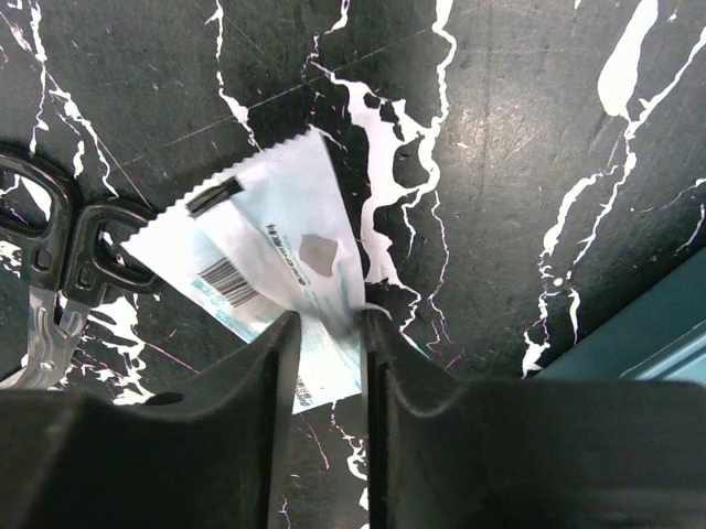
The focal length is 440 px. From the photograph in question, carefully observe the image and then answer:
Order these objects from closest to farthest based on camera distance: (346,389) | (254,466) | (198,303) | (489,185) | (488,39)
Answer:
(254,466)
(488,39)
(489,185)
(198,303)
(346,389)

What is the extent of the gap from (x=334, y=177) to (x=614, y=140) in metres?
0.07

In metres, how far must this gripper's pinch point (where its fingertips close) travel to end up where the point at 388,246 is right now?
0.04

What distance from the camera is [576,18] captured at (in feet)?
0.30

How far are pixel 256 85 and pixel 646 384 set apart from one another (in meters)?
0.10

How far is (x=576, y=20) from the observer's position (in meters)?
0.09

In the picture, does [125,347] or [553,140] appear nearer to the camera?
[553,140]

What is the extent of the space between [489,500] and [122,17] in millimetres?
117

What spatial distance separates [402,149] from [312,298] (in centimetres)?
5.8

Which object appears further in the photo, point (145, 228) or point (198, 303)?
point (198, 303)

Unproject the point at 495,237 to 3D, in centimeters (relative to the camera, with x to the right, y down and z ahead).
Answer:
(4.2, -0.9, 12.8)

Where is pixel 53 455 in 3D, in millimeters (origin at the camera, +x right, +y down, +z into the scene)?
(-21, 13, 30)

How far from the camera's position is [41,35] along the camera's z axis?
0.330ft

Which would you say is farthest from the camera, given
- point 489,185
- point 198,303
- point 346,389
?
point 346,389

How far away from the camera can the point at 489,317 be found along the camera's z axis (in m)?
0.15

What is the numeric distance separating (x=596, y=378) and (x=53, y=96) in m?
0.17

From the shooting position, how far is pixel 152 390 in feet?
0.60

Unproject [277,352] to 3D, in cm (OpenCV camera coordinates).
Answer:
(-1.8, 1.9, 10.0)

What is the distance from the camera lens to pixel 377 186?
0.12 meters

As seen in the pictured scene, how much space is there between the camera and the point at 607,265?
0.13 metres

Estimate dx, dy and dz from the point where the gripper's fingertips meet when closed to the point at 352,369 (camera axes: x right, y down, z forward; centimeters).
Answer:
(0.8, 2.3, 1.9)

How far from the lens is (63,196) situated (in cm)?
12.3

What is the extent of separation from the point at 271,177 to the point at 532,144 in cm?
6.8

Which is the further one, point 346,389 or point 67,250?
point 346,389

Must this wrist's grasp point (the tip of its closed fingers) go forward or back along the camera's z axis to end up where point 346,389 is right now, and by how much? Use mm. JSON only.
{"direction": "forward", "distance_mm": 26}

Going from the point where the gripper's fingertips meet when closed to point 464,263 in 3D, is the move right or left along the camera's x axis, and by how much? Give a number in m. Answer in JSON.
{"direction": "right", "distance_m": 0.043}

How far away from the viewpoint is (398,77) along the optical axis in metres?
0.10
